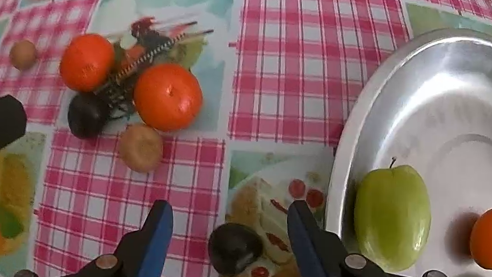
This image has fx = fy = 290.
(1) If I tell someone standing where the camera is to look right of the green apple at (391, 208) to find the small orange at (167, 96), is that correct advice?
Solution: no
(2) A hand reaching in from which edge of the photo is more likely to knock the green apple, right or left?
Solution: right
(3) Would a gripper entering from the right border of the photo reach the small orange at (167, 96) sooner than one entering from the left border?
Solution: no
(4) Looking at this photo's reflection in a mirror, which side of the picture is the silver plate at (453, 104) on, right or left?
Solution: left
